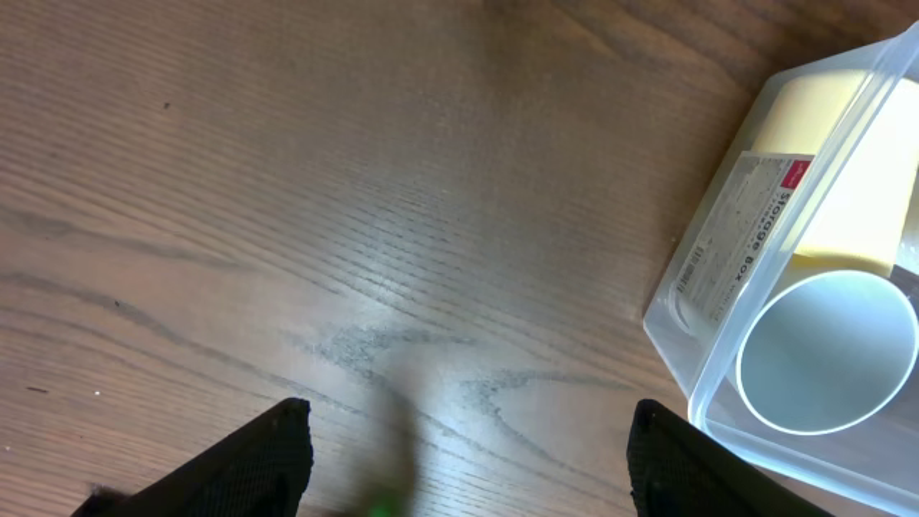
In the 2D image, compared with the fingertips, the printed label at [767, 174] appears higher.
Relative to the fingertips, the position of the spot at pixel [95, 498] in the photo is lower.
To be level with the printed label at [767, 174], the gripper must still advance 0.134 metres.
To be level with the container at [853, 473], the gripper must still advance 0.077 metres.
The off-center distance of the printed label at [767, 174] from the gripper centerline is 0.138 metres right.
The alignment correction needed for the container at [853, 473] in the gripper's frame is 0.180 metres right and 0.109 metres down.
